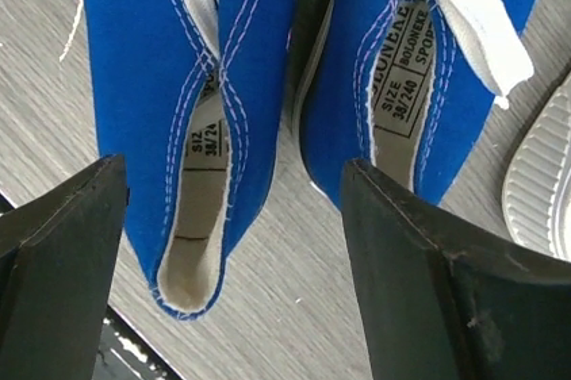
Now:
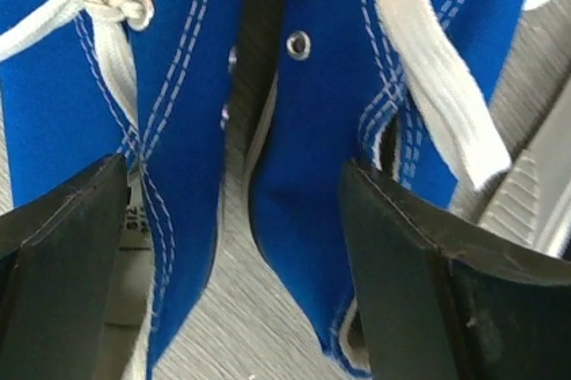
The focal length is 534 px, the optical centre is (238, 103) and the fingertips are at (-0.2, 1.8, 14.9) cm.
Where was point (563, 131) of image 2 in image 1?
out of view
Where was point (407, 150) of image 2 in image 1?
[442, 67]
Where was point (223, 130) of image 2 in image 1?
[287, 51]
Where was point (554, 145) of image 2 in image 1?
out of view
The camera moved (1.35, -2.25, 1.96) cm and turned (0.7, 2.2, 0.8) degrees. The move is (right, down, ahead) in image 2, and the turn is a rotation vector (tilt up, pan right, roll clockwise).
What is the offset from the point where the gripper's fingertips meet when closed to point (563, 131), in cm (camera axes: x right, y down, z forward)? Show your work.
Same point in image 1: out of view, so can't triangulate
Estimated depth: about 17.7 cm
Right of the camera = (x - centre x) * depth / focal length = (563 - 238) * 17.7 / 534 = 10.8 cm
Down from the camera = (y - centre y) * depth / focal length = (131 - 103) * 17.7 / 534 = 0.9 cm
Offset = (right, down, depth) - fingertips = (10.8, 0.9, 17.7) - (-0.2, 1.8, 14.9) = (11.0, -0.9, 2.8) cm
If I closed now, would that point be between the fingertips? no
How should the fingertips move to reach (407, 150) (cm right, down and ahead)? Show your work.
Same point in image 1: (442, 67)
Lens distortion: small
Corrected for the turn = (442, 67) rotated by (-0.7, -2.2, -0.8) degrees = (418, 71)
Disparity in y = 71 - 150 = -79 px
Pixels from centre = 71 - 103 = -32 px
Depth = (focal length * move down - pixels from centre * move ahead) / disparity = (534 * (-2.25) - (-32) * 1.96) / (-79) = (-1201.5 - (-62.72)) / (-79) = -1138.78 / (-79) = 14.4 cm
Right of the camera = (x - centre x) * depth / focal length = (407 - 238) * 14.4 / 534 = 4.6 cm
Down from the camera = (y - centre y) * depth / focal length = (150 - 103) * 14.4 / 534 = 1.3 cm
Offset = (right, down, depth) - fingertips = (4.6, 1.3, 14.4) - (-0.2, 1.8, 14.9) = (4.8, -0.5, -0.5) cm
If I closed now, would that point be between the fingertips? maybe
